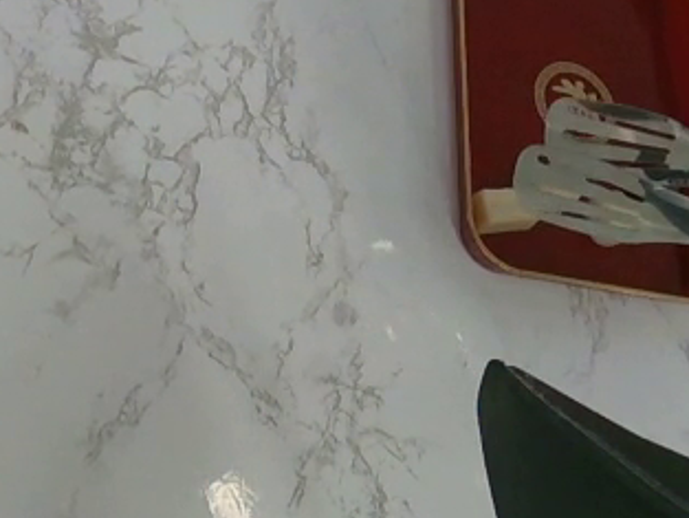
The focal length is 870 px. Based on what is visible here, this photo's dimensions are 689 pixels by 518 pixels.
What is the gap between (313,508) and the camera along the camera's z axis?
38.4cm

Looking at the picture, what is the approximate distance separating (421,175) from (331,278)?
82mm

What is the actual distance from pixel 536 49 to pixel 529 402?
0.431 metres

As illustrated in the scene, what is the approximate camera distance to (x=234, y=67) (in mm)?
441

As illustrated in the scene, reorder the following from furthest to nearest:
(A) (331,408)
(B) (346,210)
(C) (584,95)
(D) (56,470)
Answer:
(C) (584,95)
(B) (346,210)
(A) (331,408)
(D) (56,470)

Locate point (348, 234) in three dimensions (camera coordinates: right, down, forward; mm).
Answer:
(1, -12, 436)

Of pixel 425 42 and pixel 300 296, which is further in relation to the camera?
pixel 425 42

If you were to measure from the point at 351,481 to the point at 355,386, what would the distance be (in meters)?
0.044

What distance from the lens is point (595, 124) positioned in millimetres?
379

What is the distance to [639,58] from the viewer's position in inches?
21.94

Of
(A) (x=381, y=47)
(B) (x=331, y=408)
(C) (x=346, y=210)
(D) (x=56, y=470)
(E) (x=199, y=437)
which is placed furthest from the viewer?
(A) (x=381, y=47)

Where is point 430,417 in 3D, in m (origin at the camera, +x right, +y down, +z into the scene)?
(0.040, 0.076, 0.421)

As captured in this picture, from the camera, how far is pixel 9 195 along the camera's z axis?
373 mm

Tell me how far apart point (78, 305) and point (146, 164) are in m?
0.077

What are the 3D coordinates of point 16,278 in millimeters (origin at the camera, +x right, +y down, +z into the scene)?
(-143, 9, 362)

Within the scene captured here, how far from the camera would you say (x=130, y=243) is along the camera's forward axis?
0.389 metres

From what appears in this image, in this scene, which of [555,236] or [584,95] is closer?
[555,236]

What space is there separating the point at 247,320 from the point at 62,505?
11.7 centimetres

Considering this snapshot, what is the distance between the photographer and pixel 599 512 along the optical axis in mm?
103

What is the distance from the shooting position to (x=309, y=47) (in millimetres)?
463

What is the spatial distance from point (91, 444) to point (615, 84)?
0.374m

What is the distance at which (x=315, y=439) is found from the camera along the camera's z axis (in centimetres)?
39.4

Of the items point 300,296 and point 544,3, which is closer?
point 300,296
